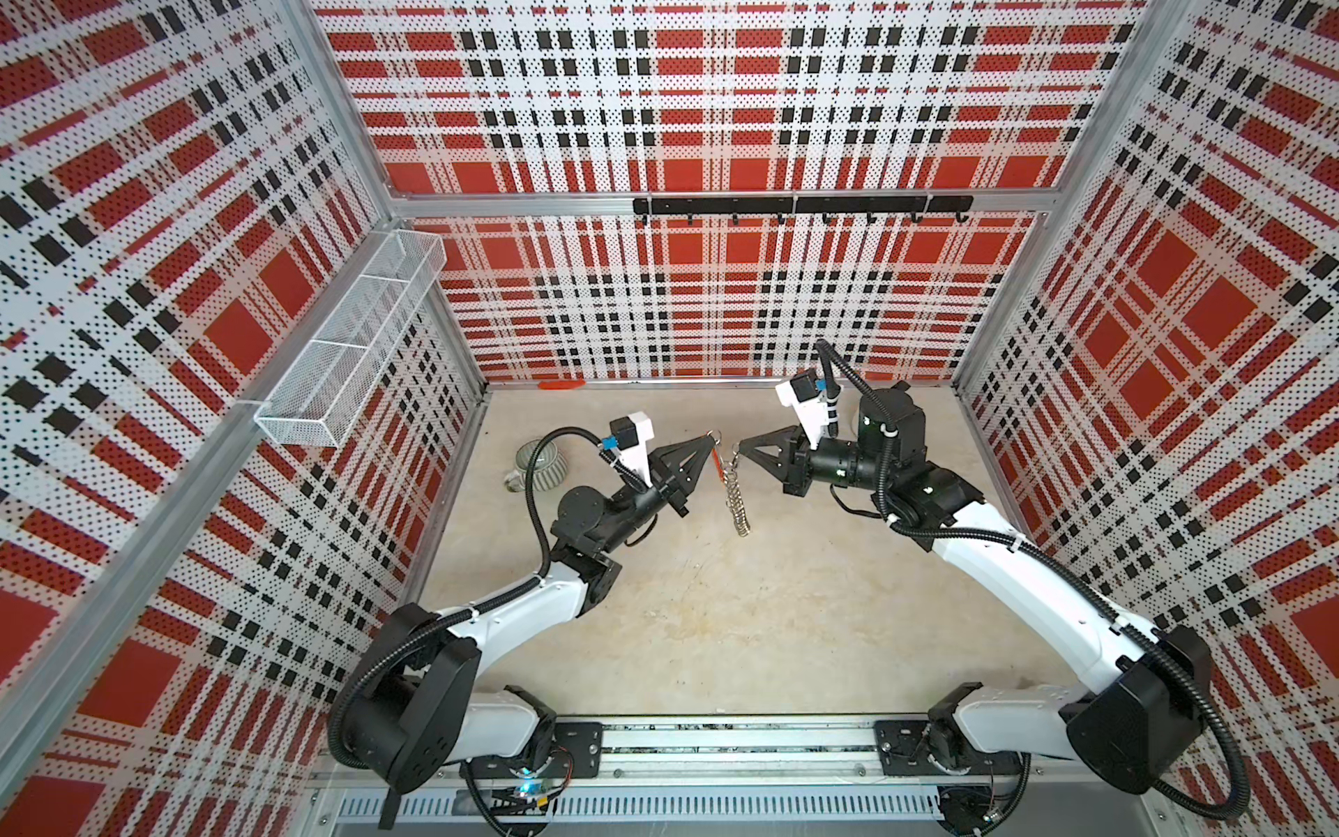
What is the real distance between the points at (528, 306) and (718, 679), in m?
0.845
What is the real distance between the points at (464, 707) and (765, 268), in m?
0.916
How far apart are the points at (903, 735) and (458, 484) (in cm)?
93.9
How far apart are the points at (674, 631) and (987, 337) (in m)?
0.917
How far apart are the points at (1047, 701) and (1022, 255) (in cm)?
84.9
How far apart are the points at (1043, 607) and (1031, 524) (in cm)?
68.8
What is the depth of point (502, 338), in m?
1.195
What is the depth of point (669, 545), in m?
0.971
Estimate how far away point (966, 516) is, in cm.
52.1
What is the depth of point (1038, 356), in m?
1.009
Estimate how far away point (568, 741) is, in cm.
75.3
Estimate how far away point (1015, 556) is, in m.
0.483
